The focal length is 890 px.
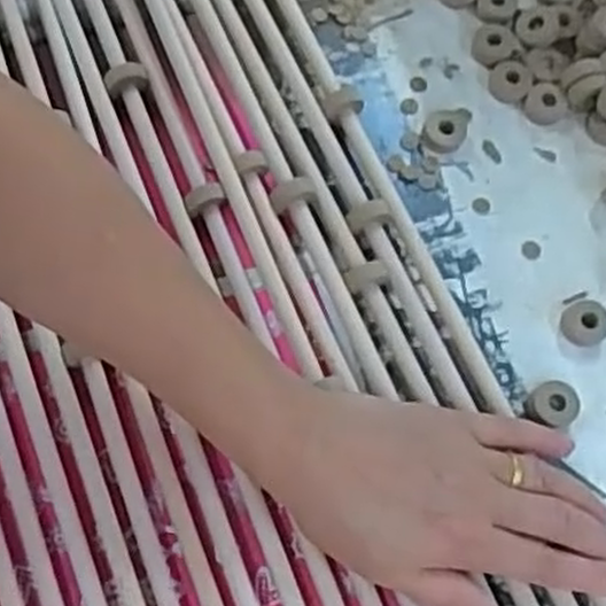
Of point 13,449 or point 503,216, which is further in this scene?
point 503,216

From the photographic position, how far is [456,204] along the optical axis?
54.0 cm

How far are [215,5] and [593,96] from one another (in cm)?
23.5

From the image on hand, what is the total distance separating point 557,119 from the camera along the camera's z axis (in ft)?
1.869

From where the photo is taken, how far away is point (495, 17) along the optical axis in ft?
1.917

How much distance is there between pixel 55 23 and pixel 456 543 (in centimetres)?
37.6

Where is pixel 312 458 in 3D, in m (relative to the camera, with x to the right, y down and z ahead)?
(0.003, 0.071, 0.404)

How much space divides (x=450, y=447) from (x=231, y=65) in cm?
26.6

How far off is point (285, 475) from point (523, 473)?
0.124 metres

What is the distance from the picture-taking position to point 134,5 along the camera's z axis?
543 millimetres

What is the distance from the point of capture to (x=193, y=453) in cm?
45.8

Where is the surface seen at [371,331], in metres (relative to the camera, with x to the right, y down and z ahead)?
(0.036, 0.016, 0.500)

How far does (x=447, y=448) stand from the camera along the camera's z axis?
43.8 centimetres

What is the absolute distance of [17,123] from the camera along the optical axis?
32.7 cm

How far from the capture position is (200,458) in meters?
0.457

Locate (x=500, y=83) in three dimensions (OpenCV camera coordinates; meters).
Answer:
(0.119, -0.134, 0.571)

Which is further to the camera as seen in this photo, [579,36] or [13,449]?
[579,36]

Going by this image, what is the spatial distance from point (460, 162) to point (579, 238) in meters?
0.081

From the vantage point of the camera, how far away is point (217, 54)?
0.546 metres

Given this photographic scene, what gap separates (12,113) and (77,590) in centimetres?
23.2
